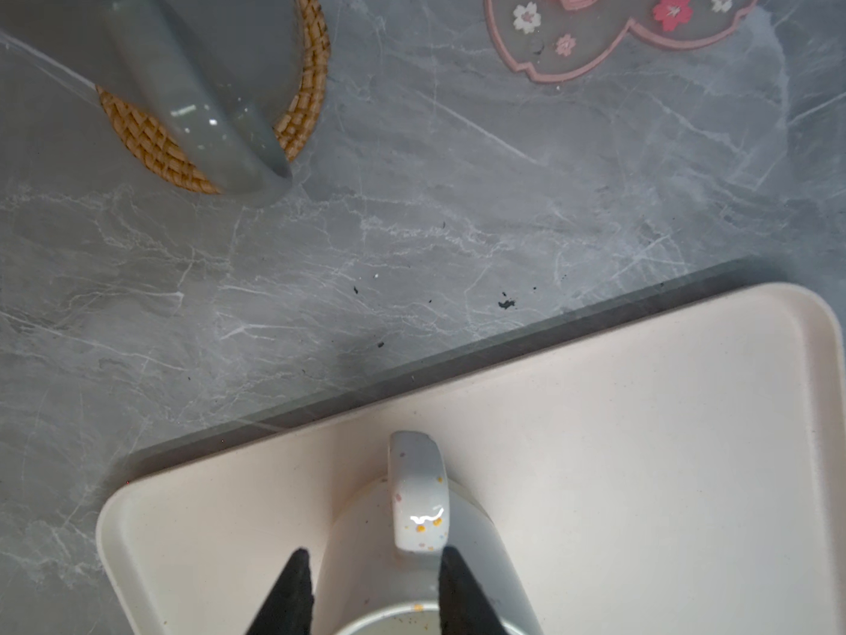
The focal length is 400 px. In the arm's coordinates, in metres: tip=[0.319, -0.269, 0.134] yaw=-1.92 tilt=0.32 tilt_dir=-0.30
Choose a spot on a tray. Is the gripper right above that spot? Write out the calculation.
Tray: pixel (652, 454)
Going straight down, the gripper lands at: (375, 412)
Offset right in the picture ≈ 0.145 m
Offset up in the picture ≈ -0.021 m
Picture right, in the arm's axes = (cos(yaw), sin(yaw)) = (cos(-1.92), sin(-1.92)) = (-0.342, -0.940)
Picture up, in the arm's axes = (-sin(yaw), cos(yaw)) = (0.940, -0.342)
Move = offset right · picture right + offset up · picture up = 0.145 · (-0.342, -0.940) + (-0.021) · (0.940, -0.342) = (-0.069, -0.129) m
Goal = tip + move = (0.319, -0.269) + (-0.069, -0.129) = (0.250, -0.398) m
Length of the move = √((-0.069)² + (-0.129)²) = 0.146 m
Lined up (within 0.02 m)? 0.146 ≥ 0.02, so no
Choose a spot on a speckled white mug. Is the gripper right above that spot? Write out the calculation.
Speckled white mug: pixel (356, 587)
Going straight down, the gripper lands at: (375, 412)
Offset right in the picture ≈ -0.006 m
Offset up in the picture ≈ -0.032 m
Picture right, in the arm's axes = (cos(yaw), sin(yaw)) = (cos(-1.92), sin(-1.92)) = (-0.342, -0.940)
Picture up, in the arm's axes = (-sin(yaw), cos(yaw)) = (0.940, -0.342)
Move = offset right · picture right + offset up · picture up = -0.006 · (-0.342, -0.940) + (-0.032) · (0.940, -0.342) = (-0.028, 0.017) m
Goal = tip + move = (0.319, -0.269) + (-0.028, 0.017) = (0.291, -0.252) m
Length of the move = √((-0.028)² + 0.017²) = 0.033 m
Lined up (within 0.02 m)? 0.033 ≥ 0.02, so no
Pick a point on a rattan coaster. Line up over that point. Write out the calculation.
Rattan coaster: pixel (139, 128)
Going straight down, the gripper lands at: (375, 412)
Offset right in the picture ≈ -0.109 m
Offset up in the picture ≈ 0.129 m
Picture right, in the arm's axes = (cos(yaw), sin(yaw)) = (cos(-1.92), sin(-1.92)) = (-0.342, -0.940)
Picture up, in the arm's axes = (-sin(yaw), cos(yaw)) = (0.940, -0.342)
Move = offset right · picture right + offset up · picture up = -0.109 · (-0.342, -0.940) + 0.129 · (0.940, -0.342) = (0.159, 0.058) m
Goal = tip + move = (0.319, -0.269) + (0.159, 0.058) = (0.478, -0.211) m
Length of the move = √(0.159² + 0.058²) = 0.169 m
Already lined up (within 0.02 m)? 0.169 ≥ 0.02, so no
